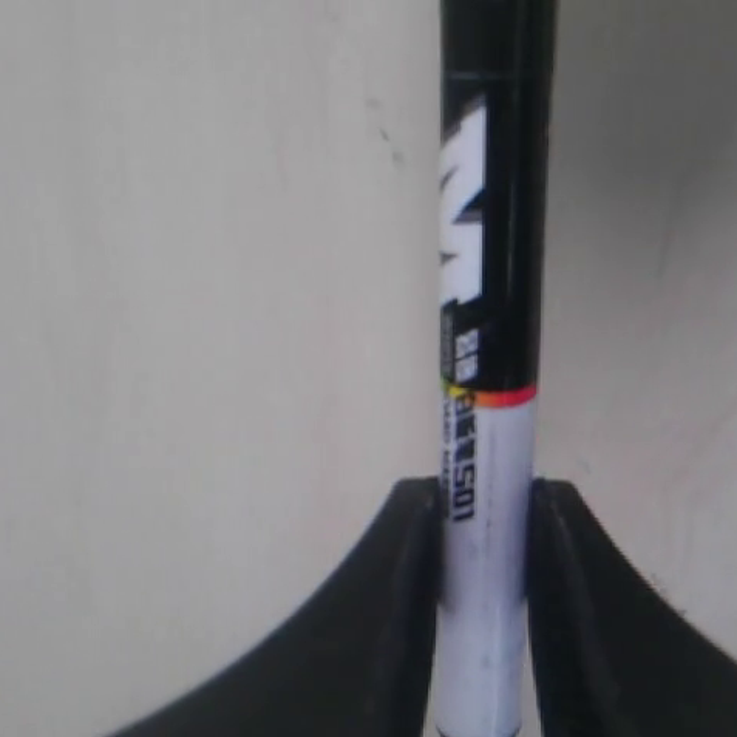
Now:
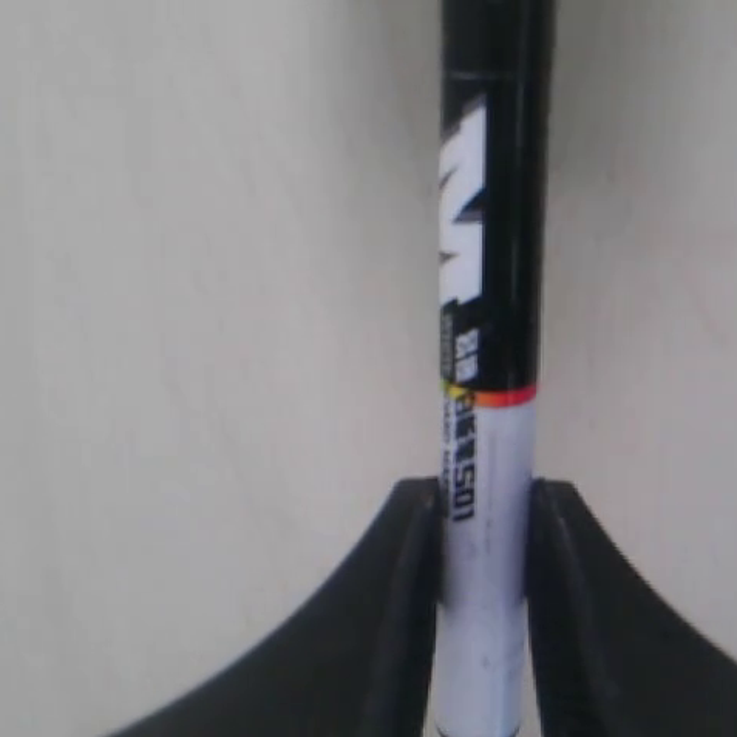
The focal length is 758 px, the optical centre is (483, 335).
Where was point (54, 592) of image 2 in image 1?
[48, 74]
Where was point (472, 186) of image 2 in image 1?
moved
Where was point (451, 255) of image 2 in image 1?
moved
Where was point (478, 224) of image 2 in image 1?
moved
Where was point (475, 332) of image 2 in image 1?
moved
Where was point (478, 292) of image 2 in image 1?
moved
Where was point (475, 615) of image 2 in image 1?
moved
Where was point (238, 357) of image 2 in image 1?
out of view
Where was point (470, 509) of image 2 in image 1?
moved
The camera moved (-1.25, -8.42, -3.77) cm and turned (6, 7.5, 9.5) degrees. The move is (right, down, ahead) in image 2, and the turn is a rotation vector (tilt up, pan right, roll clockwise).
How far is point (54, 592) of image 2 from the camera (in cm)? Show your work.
Match in image 1: (48, 74)
Lens distortion: small
Corrected for the turn = (48, 74) rotated by (-6, -7.5, -9.5) degrees = (-115, 228)
Parallax in y = 228 - 592 = -364 px
Pixels from centre = 228 - 335 = -107 px
Depth = (focal length * move down - pixels from centre * move ahead) / parallax = (758 * (-8.42) - (-107) * (-3.77)) / (-364) = (-6382.36 - 403.39) / (-364) = -6785.75 / (-364) = 18.6 cm
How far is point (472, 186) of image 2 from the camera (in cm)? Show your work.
Match in image 1: it moved, so can't triangulate
Estimated depth ~ 9.2 cm
